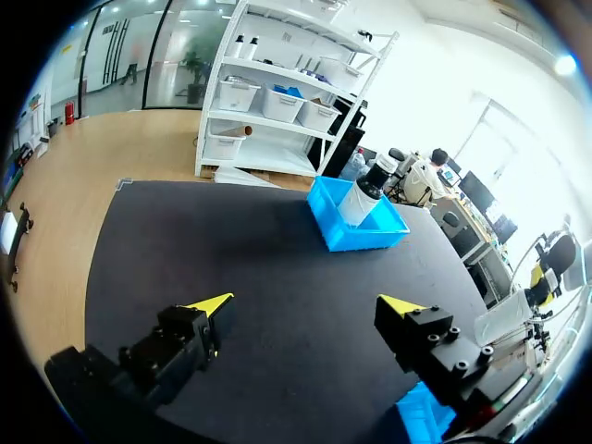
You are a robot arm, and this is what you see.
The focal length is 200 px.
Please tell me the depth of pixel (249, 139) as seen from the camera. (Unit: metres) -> 1.790 metres
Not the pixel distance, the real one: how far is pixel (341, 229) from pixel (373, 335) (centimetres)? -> 20.8 centimetres
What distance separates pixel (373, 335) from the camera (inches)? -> 11.7 inches
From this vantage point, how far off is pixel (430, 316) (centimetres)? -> 6.1 centimetres
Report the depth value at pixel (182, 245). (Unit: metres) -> 0.271 metres
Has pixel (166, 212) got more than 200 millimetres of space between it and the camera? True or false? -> True
